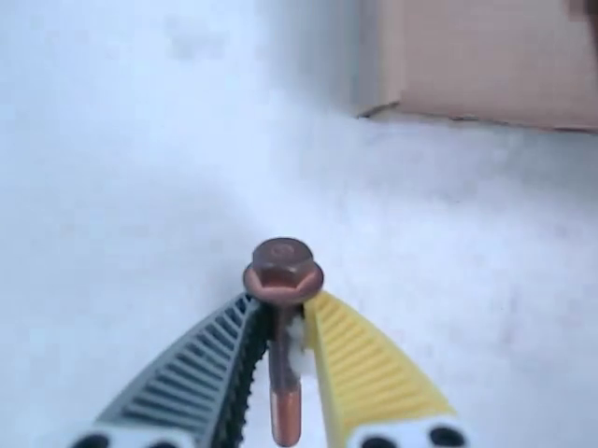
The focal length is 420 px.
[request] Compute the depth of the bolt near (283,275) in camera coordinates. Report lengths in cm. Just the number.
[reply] 11.2
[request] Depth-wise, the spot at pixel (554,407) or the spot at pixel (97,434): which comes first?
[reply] spot at pixel (97,434)
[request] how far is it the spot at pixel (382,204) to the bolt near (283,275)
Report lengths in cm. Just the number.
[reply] 6.3
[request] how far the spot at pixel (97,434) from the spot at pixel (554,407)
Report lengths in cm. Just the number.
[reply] 18.3
